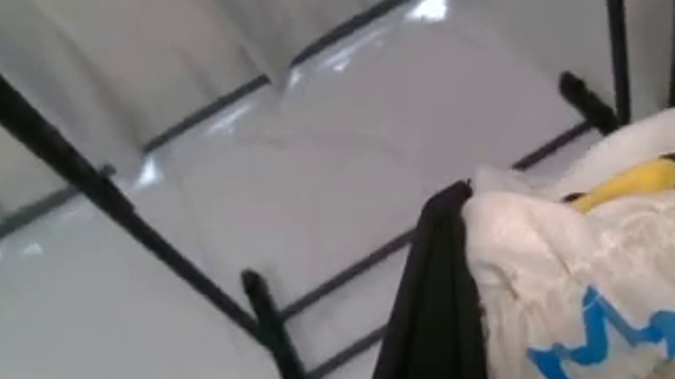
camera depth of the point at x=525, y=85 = 54.2 inches
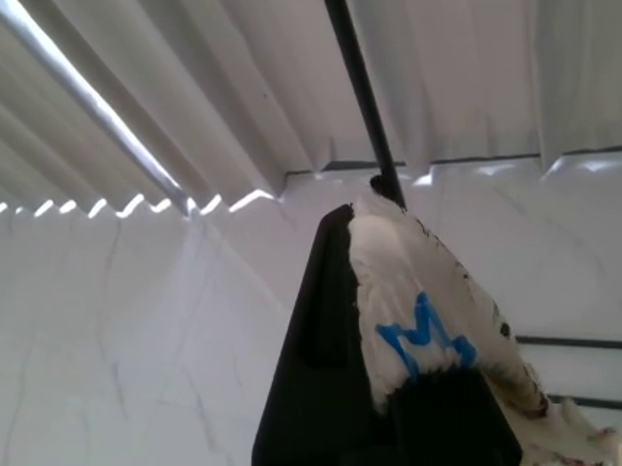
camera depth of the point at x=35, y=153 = 74.2 inches
